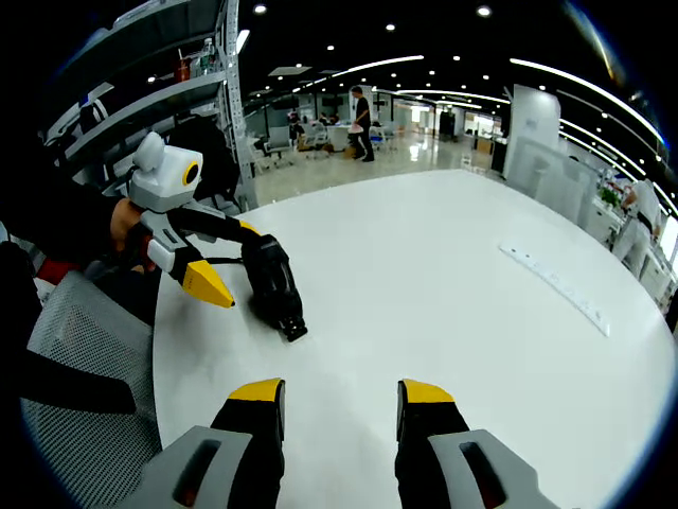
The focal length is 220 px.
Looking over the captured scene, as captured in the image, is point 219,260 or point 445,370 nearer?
point 445,370

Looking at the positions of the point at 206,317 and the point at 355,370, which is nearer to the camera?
the point at 355,370

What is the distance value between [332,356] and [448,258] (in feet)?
0.774

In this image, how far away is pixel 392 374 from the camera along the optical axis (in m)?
0.193

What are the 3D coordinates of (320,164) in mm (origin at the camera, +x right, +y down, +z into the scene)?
(-380, -1908, 3718)

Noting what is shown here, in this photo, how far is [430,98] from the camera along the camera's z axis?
4.429 m

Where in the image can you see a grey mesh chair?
(86, 339)

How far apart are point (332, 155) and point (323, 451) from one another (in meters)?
4.765

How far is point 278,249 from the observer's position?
24.0 cm

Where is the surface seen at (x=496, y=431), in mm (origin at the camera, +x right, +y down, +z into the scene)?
(143, 148, 129)

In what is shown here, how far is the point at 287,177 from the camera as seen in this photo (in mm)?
3320

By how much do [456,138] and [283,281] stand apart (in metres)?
6.420

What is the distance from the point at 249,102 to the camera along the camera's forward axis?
4350 mm

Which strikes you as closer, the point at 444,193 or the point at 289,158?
the point at 444,193

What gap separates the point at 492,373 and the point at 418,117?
20.740 ft

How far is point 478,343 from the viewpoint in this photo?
0.681 feet

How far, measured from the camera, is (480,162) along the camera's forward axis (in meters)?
3.778

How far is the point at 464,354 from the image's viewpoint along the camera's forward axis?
7.86 inches
